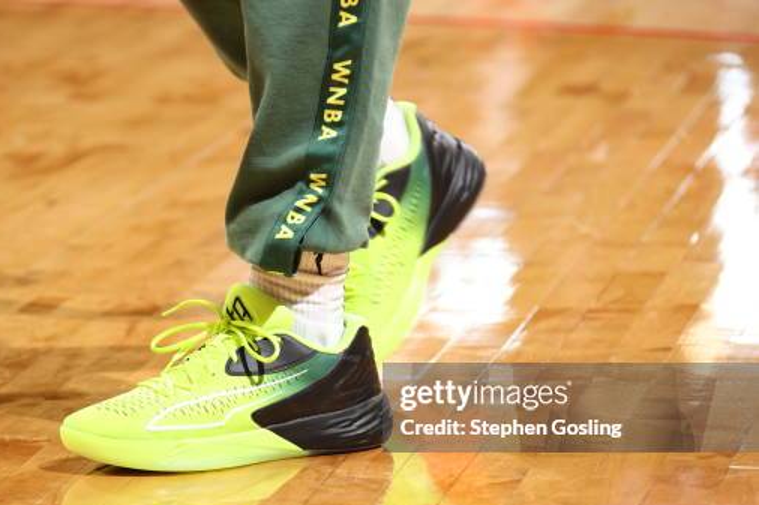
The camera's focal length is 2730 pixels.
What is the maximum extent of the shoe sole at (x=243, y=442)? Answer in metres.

0.28

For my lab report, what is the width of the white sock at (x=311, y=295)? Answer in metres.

0.09

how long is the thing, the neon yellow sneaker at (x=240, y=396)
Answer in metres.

0.27

